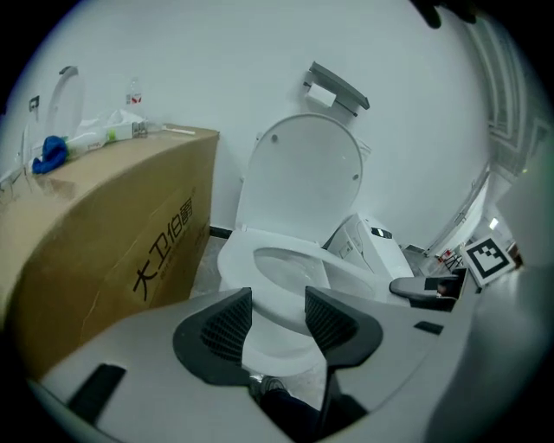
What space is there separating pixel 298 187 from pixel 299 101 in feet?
1.380

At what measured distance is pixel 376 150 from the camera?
573 millimetres

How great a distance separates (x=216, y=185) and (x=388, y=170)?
1.037 metres

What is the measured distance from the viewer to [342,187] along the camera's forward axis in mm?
386

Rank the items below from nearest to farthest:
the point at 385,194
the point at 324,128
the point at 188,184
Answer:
1. the point at 324,128
2. the point at 188,184
3. the point at 385,194

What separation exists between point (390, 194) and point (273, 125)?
3.155ft

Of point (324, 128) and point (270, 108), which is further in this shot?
point (270, 108)

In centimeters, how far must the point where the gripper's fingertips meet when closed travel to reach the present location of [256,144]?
32.5

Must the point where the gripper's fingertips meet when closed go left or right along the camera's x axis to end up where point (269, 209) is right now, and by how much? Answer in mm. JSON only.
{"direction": "left", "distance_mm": 33}

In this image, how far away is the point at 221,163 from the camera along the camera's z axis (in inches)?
23.30

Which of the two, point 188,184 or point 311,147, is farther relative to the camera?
point 188,184

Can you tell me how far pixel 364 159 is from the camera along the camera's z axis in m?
0.369

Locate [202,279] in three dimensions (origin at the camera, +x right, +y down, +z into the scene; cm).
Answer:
(-41.8, 31.7, 63.5)

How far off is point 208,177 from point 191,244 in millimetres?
313

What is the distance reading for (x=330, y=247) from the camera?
2.951 feet

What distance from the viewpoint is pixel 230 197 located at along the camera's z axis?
72.2cm

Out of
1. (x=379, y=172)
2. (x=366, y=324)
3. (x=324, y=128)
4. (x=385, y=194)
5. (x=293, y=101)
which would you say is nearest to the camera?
(x=366, y=324)

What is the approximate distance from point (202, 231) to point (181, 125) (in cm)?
54.9

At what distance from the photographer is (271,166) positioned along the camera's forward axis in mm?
337

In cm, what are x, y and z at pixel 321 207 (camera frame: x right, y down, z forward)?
(14.6, -5.2, 42.2)

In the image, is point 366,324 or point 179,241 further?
point 179,241

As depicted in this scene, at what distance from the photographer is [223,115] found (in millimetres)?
451

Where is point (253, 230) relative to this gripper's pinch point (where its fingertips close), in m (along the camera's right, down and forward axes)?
(-0.092, -0.027, 0.335)

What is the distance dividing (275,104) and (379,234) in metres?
0.871

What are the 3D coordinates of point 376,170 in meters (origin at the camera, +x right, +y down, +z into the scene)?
(0.597, -0.316, 0.655)

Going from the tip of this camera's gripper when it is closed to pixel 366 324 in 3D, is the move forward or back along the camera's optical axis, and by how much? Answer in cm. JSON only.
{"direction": "back", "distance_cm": 6.7}

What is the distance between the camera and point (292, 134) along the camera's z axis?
0.297 m
